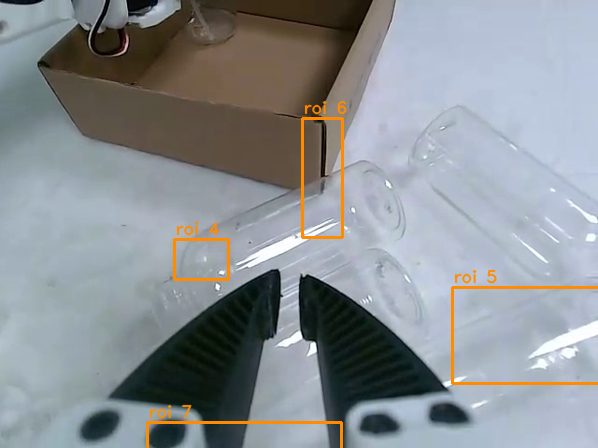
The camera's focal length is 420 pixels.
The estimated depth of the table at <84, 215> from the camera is 9 in.
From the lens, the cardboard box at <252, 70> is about 12 in away.
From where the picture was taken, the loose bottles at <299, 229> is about 9 in away.
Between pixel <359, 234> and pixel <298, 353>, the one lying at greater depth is pixel <359, 234>.
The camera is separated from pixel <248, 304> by 5 in.
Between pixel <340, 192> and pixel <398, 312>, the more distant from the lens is pixel <340, 192>.
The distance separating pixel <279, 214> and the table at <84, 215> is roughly 4 in.
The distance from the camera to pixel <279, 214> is 9 in.
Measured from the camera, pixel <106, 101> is 9 in away.
